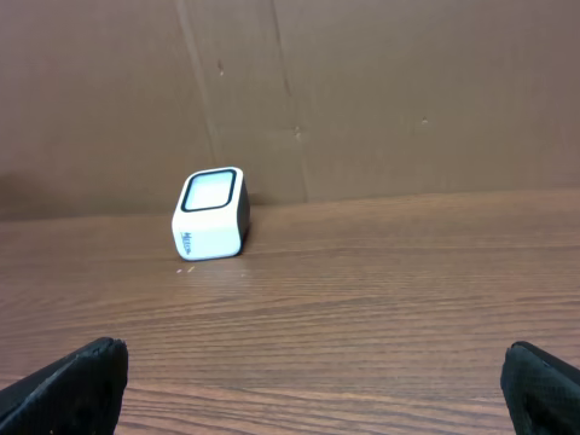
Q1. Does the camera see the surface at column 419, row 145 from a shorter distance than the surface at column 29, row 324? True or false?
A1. False.

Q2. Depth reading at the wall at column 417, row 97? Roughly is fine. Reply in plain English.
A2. About 21 inches.

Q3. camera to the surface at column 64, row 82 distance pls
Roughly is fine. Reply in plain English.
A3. 27 inches from the camera.

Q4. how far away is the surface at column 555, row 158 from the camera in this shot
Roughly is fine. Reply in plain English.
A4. It's roughly 21 inches from the lens.

